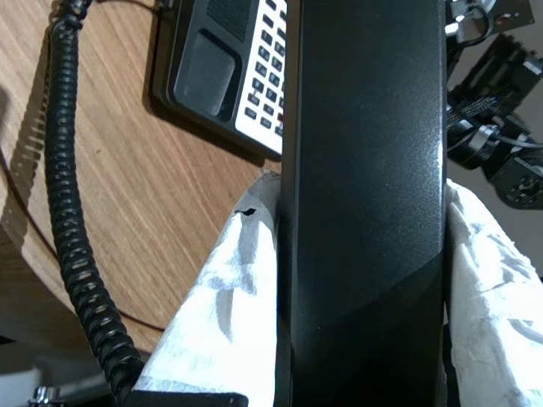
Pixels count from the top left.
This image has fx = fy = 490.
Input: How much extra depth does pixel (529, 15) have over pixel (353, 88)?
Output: 25.6 inches
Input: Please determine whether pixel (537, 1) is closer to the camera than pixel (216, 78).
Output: no
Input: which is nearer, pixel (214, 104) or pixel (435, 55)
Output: pixel (435, 55)
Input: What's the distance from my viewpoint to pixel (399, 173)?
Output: 3.6 inches
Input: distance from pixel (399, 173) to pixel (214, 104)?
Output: 12.4 inches
